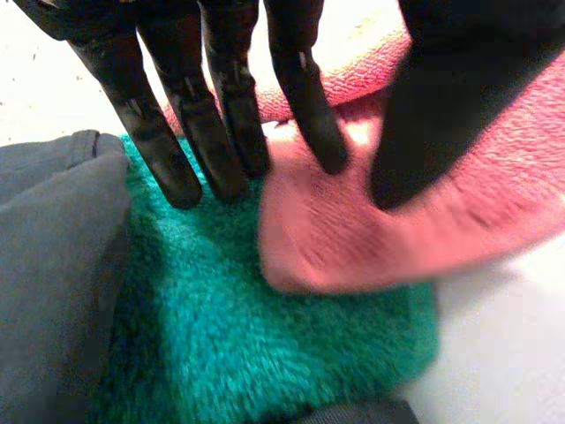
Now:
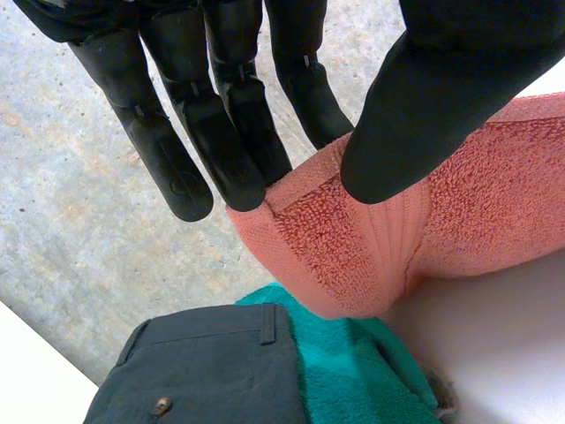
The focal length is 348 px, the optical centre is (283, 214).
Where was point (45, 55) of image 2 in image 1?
out of view
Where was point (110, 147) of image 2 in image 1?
out of view
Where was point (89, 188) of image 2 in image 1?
out of view
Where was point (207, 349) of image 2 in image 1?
out of view
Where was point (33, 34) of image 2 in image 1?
out of view
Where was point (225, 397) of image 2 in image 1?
out of view
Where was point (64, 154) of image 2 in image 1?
out of view
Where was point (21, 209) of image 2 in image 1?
out of view
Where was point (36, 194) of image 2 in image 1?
out of view
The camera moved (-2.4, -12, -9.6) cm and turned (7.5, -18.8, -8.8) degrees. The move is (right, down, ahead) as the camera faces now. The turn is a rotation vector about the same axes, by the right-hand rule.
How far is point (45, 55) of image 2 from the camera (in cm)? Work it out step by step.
Match in image 1: out of view, so can't triangulate
Depth ≈ 58.6 cm
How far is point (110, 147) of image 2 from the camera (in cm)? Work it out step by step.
Match in image 1: out of view, so can't triangulate
Depth ≈ 60.1 cm
